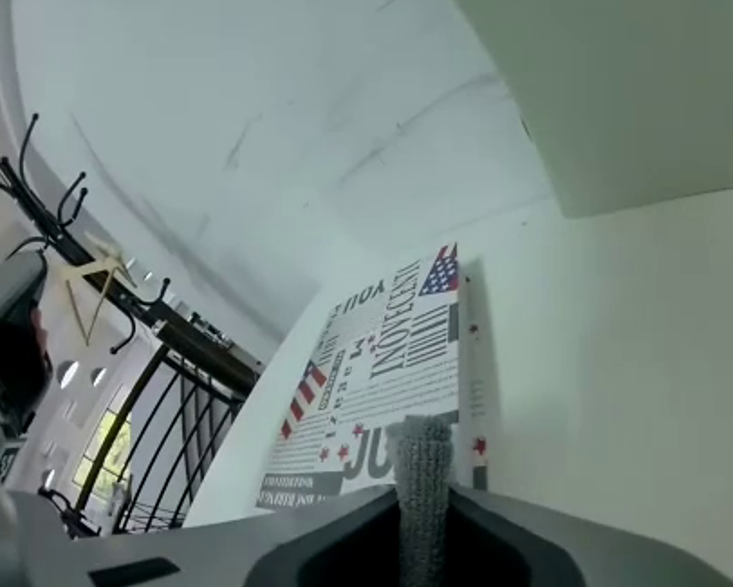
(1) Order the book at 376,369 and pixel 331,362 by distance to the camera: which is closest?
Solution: The closer one is the book at 376,369.
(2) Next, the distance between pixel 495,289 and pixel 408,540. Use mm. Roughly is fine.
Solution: Somewhere around 194 mm.
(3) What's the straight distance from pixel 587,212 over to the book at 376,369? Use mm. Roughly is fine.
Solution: About 228 mm.
